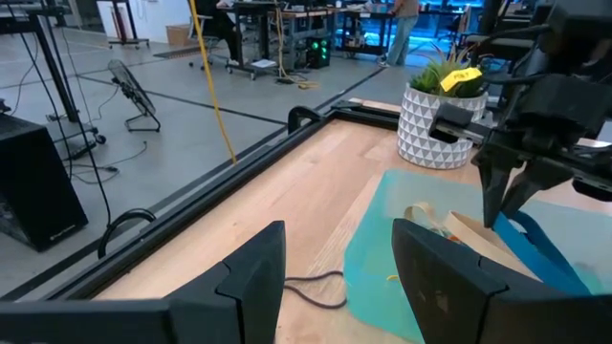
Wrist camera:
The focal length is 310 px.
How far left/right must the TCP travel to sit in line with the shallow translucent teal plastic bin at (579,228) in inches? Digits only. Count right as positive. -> +10.8
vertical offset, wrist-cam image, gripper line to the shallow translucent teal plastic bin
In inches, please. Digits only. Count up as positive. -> -4.3
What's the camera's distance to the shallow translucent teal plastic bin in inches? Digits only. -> 12.8
